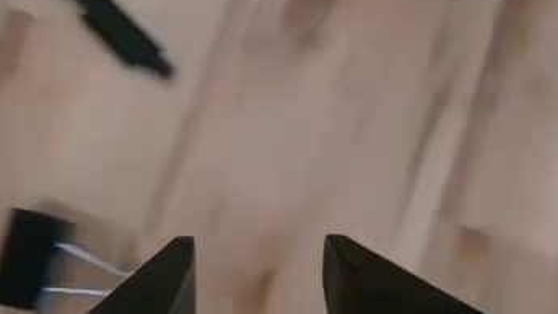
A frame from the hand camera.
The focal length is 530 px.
Question: I want to know how far the black binder clip at (33, 262) is from the camera. In inches, please.
Answer: 6.6 inches.

Question: I want to know how far pixel (186, 52) is from the camera. In inches, please.
Answer: 7.6 inches.

Question: I want to know how far pixel (280, 313) is from the camera. In inches, please.
Answer: 7.1 inches.

Question: I want to know how far pixel (373, 290) is from the camera. In inches, please.
Answer: 3.2 inches.

Question: I want to know how far pixel (313, 179) is from the camera. In inches, please.
Answer: 7.4 inches.

Question: I want to know how far pixel (187, 270) is from the camera. In inches, please.
Answer: 3.4 inches.

Question: Find the depth of pixel (527, 158). In inches, please.
Answer: 7.6 inches.

Question: How far are the black binder clip at (33, 262) and pixel (187, 270) from each other? In inches, please.
Answer: 4.2 inches.

